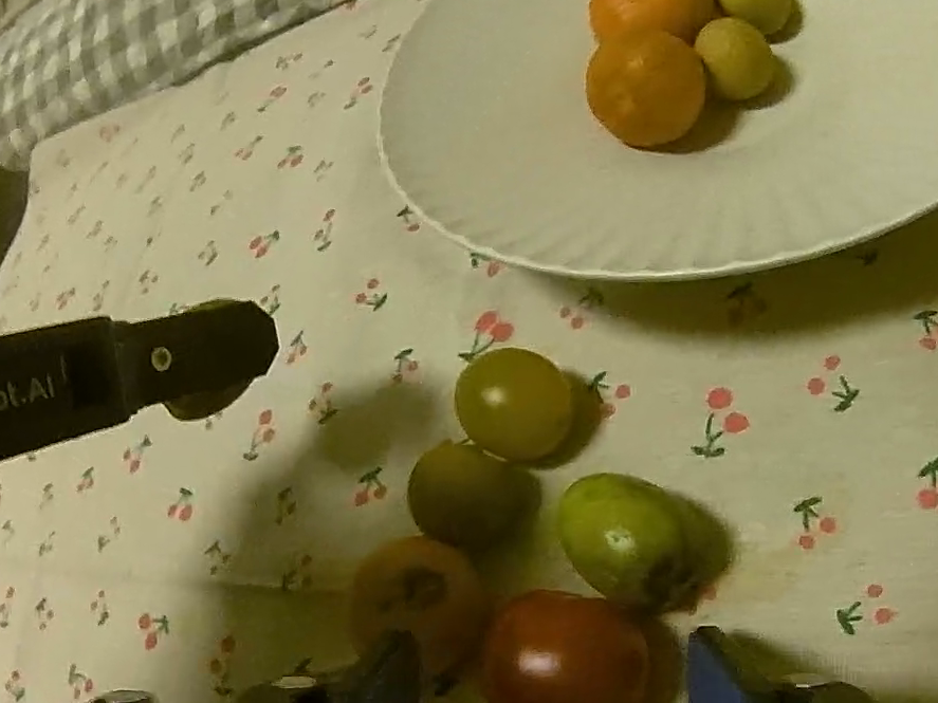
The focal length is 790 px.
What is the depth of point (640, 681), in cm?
16.2
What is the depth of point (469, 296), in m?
0.243
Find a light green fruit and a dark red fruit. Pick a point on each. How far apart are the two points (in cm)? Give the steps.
Light green fruit: pixel (623, 539), depth ≈ 17.0 cm
Dark red fruit: pixel (566, 671), depth ≈ 15.6 cm
Gap across the image ≈ 2.8 cm
Depth gap = 17.0 - 15.6 = 1.4 cm
Distance = √(gap across the image² + depth gap²) = √(2.8² + 1.4²) = 3.1 cm
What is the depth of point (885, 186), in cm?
17.0
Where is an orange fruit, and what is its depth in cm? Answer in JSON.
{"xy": [415, 599], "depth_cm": 17.9}
